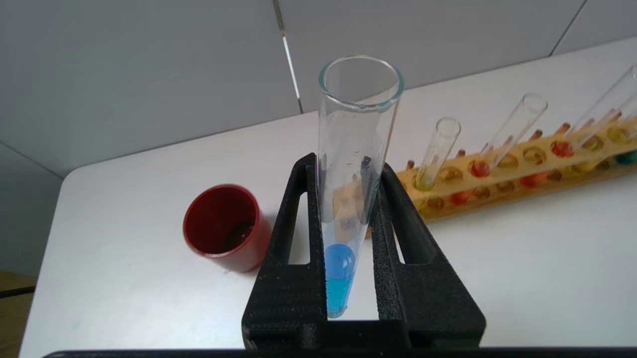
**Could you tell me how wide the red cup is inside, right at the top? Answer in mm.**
75

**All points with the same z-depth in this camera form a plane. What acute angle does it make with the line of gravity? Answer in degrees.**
60

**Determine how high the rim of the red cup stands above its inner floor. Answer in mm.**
86

